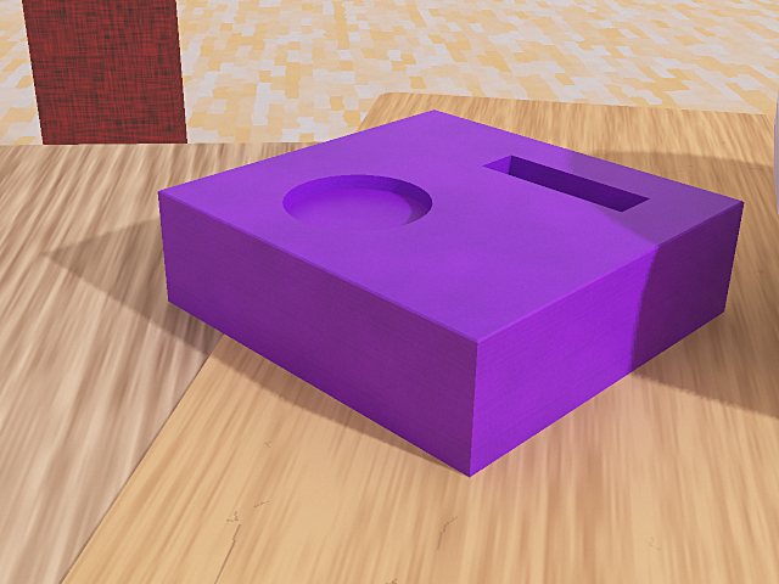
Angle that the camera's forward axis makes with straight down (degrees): 63
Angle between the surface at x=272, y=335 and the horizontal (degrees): 90
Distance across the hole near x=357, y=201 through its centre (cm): 4
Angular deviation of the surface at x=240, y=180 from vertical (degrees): 90
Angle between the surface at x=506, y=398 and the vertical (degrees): 0
